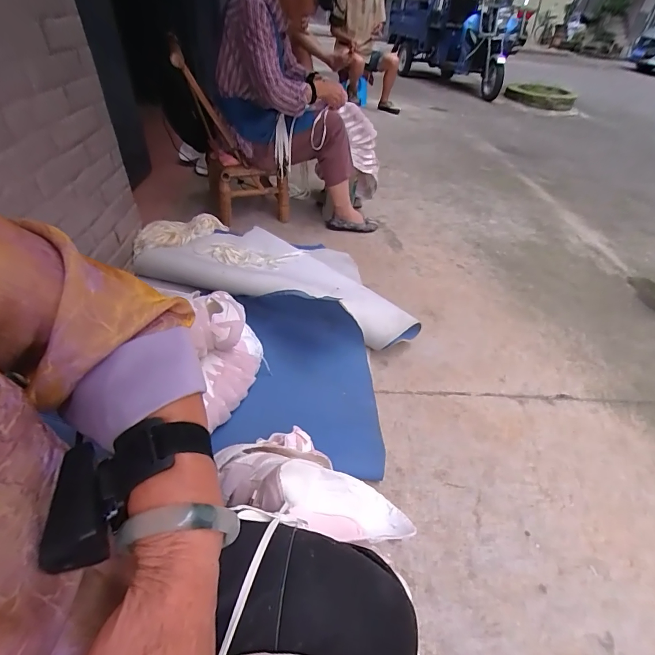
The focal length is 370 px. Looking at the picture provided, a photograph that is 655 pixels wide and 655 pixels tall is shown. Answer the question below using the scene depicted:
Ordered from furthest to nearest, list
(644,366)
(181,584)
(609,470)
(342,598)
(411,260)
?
(411,260) > (644,366) > (609,470) > (342,598) > (181,584)

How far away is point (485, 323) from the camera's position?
4.163 ft

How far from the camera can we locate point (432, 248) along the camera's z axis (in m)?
1.584

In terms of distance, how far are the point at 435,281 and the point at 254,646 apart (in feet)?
4.338

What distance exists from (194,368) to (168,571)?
0.412ft

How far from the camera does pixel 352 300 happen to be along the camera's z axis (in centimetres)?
112.7

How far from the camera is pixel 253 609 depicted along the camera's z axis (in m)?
0.305

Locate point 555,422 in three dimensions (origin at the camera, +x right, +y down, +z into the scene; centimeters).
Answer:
(60.2, 25.2, 98.3)

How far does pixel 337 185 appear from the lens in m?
1.467

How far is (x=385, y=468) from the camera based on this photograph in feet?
2.750

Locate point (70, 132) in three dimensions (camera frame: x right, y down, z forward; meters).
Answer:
(-0.649, -0.492, 0.938)

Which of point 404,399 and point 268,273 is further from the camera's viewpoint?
point 268,273

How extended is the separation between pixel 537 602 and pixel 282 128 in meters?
1.484

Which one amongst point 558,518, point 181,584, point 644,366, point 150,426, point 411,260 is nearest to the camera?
point 181,584

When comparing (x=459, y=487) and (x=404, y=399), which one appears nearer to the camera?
(x=459, y=487)

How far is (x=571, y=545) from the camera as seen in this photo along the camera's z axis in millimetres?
760

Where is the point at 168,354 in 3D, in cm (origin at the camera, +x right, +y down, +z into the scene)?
(-11.1, 1.9, 25.9)

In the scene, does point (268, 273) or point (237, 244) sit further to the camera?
point (237, 244)

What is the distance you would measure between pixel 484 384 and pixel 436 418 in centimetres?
19.7

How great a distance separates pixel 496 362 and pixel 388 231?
0.769m

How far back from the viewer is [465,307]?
1.311 meters

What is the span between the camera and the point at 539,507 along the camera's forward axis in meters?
0.814

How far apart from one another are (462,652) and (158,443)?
68.9 cm
